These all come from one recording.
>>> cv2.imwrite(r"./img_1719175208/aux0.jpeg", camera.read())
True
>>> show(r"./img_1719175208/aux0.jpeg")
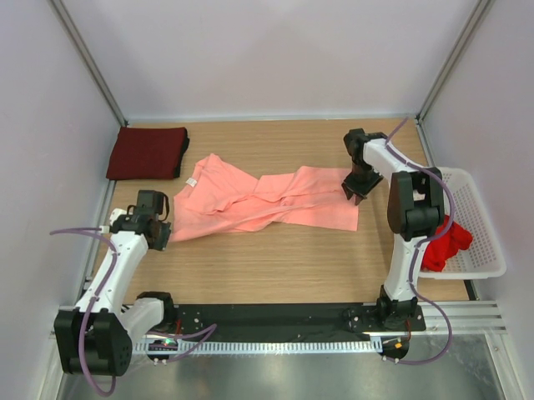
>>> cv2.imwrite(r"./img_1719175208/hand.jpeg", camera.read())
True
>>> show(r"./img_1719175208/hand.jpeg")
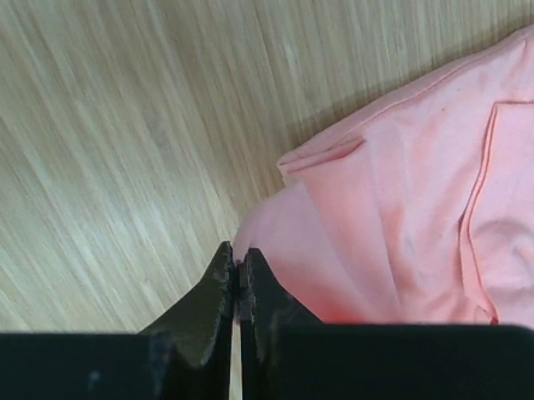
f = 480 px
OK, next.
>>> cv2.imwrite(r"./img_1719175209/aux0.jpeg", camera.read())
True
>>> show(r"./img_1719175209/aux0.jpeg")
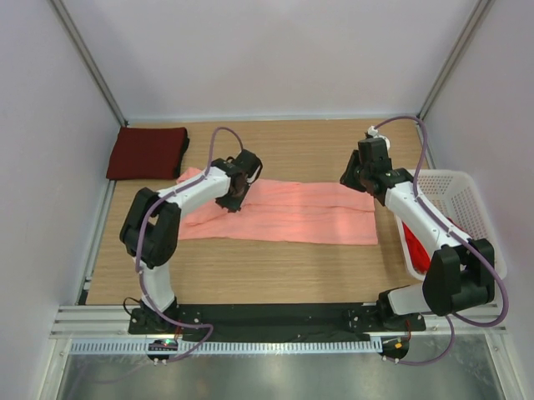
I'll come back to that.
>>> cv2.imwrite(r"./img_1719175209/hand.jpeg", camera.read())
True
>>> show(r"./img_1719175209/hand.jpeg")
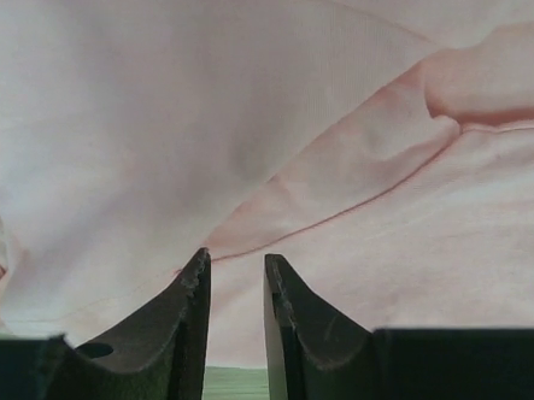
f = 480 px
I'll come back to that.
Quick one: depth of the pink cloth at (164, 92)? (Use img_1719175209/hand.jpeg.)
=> It's roughly 167 mm from the lens.
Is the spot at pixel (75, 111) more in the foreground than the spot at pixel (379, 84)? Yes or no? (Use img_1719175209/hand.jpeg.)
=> no
